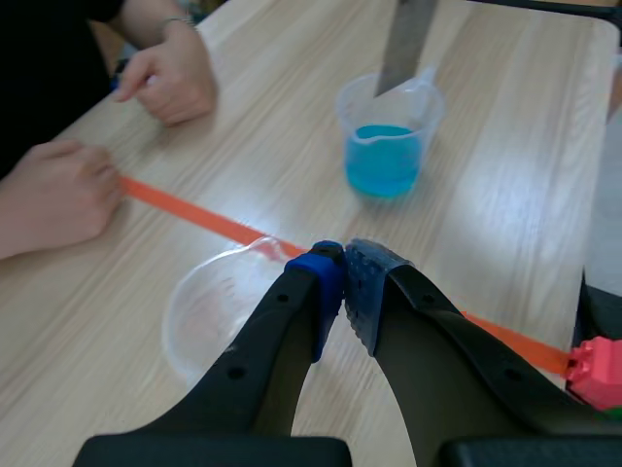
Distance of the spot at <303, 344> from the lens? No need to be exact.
8 cm

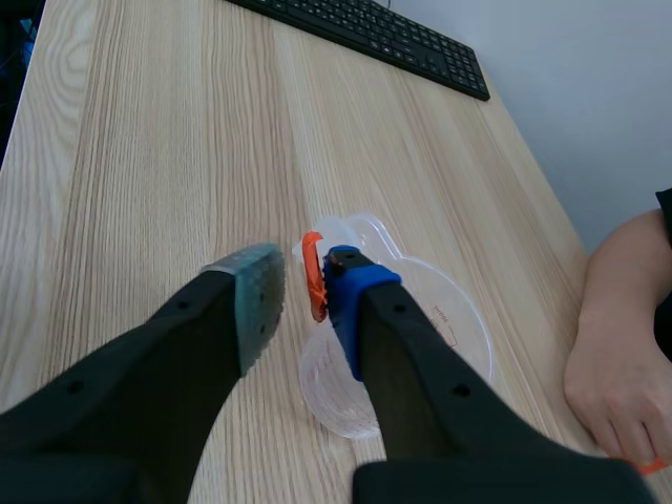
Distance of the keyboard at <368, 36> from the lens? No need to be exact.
53 cm

